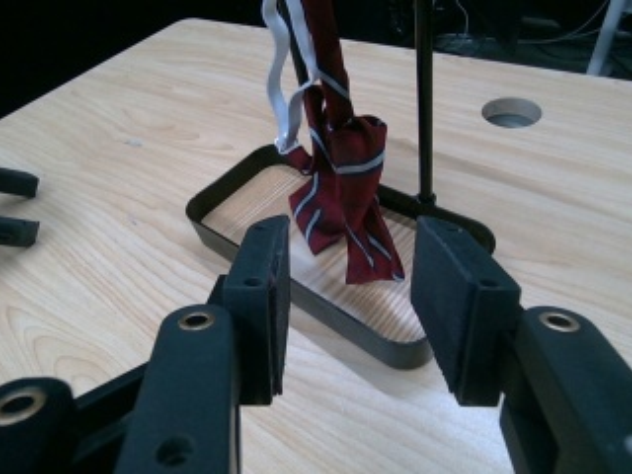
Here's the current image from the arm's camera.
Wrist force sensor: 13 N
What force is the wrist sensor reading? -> 13 N
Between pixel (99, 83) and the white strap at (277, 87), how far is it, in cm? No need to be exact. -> 44 cm.
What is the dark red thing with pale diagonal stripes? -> A piece of striped fabric, likely a necktie
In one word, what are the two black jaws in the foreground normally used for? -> Gripping
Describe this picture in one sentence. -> A black robot gripper is open in front of a dark-framed stand on a light wooden table, with a striped dark red cloth and a white strap hanging from it.
